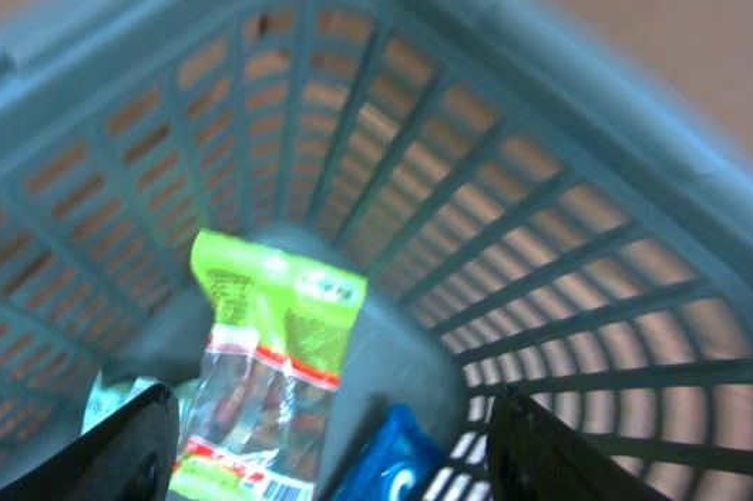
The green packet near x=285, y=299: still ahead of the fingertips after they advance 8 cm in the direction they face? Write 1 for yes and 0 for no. 1
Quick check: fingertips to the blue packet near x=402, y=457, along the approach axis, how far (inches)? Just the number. 5.9
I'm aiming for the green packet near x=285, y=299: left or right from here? left
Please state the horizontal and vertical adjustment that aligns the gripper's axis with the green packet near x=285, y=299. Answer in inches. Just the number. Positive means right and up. [-1.1, -4.2]
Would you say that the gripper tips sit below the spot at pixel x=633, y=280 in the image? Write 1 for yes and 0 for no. 1
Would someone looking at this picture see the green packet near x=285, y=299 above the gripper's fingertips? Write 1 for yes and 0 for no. 1
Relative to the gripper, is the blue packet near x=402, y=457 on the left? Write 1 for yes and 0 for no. 0
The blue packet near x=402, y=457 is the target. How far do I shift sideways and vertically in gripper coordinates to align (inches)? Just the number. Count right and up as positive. [2.1, -7.8]
